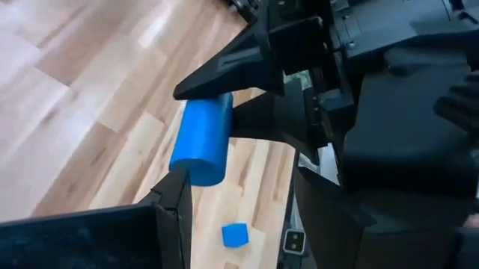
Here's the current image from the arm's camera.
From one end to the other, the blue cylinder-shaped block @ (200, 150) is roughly 50 millimeters.
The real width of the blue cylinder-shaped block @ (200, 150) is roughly 28 millimeters.
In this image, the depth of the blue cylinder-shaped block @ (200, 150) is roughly 124 millimeters.
